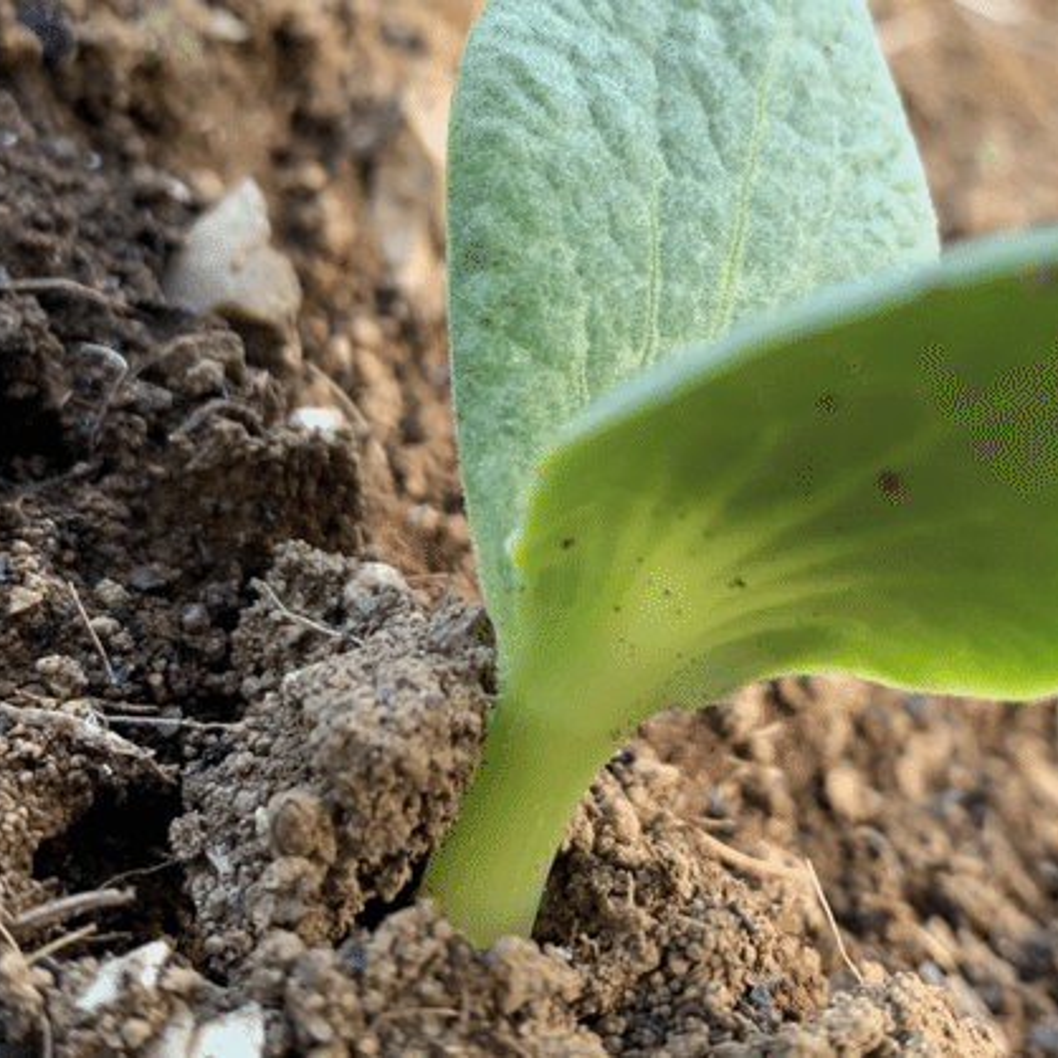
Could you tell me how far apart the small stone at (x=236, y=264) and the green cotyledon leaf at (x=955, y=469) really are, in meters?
The distance separating the small stone at (x=236, y=264) and the green cotyledon leaf at (x=955, y=469) is roughly 0.053 meters.

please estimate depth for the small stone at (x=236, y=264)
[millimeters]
The small stone at (x=236, y=264) appears at a camera distance of 142 millimeters.

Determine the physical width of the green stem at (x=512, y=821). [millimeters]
The estimated width of the green stem at (x=512, y=821) is 5 millimeters.

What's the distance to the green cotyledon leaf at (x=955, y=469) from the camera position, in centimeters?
From the lens, the green cotyledon leaf at (x=955, y=469) is about 10.4 centimeters away.

